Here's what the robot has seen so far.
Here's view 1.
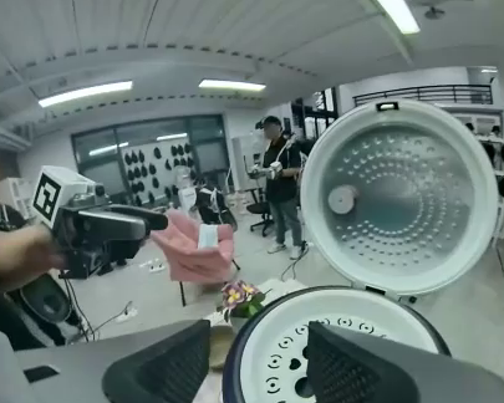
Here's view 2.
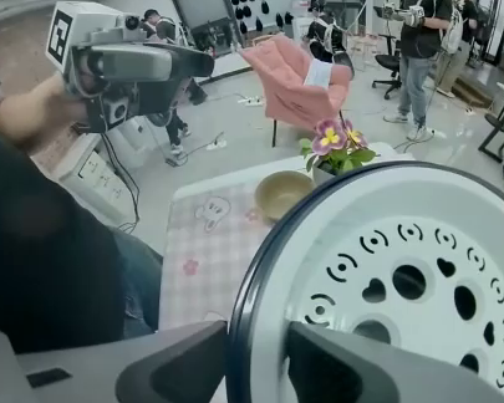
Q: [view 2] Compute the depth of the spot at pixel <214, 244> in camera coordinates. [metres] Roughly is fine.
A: Approx. 0.4 m.
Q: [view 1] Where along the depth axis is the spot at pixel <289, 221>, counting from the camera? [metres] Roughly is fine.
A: Approx. 2.2 m.
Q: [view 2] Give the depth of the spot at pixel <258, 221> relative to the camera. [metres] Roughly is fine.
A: Approx. 0.4 m.
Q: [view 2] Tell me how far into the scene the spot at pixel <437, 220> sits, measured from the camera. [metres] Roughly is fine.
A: Approx. 0.1 m.
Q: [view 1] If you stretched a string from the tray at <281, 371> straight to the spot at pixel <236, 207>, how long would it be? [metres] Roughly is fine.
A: Approx. 4.3 m.
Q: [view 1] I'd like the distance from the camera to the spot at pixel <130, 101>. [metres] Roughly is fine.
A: Approx. 3.4 m.
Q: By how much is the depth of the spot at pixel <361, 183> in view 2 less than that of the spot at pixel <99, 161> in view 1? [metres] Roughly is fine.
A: 3.4 m.
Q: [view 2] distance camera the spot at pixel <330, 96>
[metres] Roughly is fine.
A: Approx. 1.4 m.
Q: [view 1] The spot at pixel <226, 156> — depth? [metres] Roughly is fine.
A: Approx. 5.0 m.
